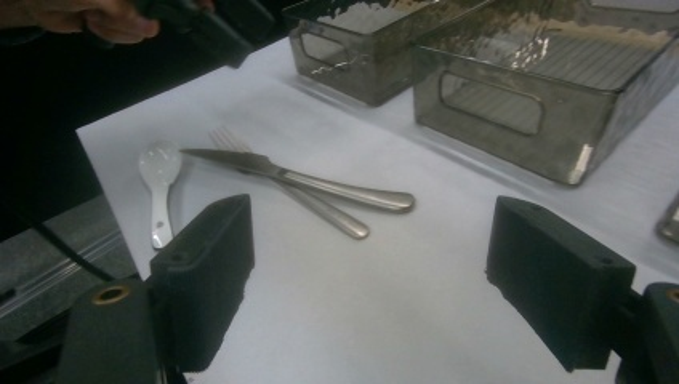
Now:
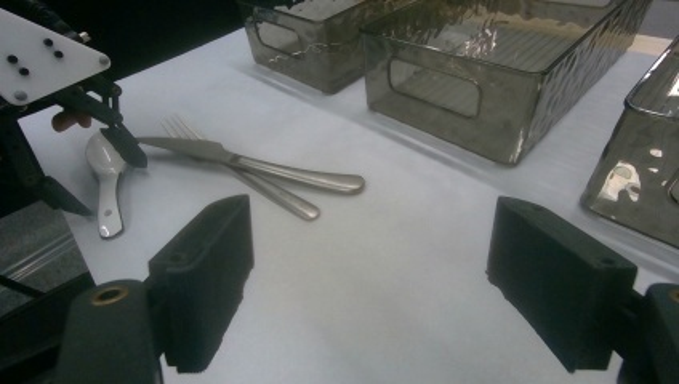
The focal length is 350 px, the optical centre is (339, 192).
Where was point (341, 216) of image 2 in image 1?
[392, 236]
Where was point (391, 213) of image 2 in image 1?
[444, 234]
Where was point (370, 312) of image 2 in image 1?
[426, 341]
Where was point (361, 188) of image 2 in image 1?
[411, 206]
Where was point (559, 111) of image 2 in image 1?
[627, 127]
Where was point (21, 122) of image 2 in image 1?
[79, 131]
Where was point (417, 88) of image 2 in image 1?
[470, 104]
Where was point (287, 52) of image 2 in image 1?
[330, 63]
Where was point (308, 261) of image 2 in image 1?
[358, 282]
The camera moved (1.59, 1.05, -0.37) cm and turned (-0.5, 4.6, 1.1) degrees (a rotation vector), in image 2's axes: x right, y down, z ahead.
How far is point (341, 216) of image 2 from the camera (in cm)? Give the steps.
Same point in image 1: (392, 236)
Lens distortion: small
Corrected for the turn = (392, 236) rotated by (0.5, -4.6, -1.1) degrees = (364, 232)
Disparity in x = 364 − 341 = 23 px
Pixels from centre = 364 − 339 = 25 px
Depth = (focal length × move right − pixels from centre × move ahead) / disparity = (350 × 1.59 − 25 × (-0.37)) / 23 = (556.5 − (-9.25)) / 23 = 565.75 / 23 = 24.6 cm
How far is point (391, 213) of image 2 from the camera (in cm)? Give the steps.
Same point in image 1: (444, 234)
Lens distortion: small
Corrected for the turn = (444, 234) rotated by (0.5, -4.6, -1.1) degrees = (415, 228)
Disparity in x = 415 − 391 = 24 px
Pixels from centre = 415 − 339 = 76 px
Depth = (focal length × move right − pixels from centre × move ahead) / disparity = (350 × 1.59 − 76 × (-0.37)) / 24 = (556.5 − (-28.12)) / 24 = 584.62 / 24 = 24.4 cm
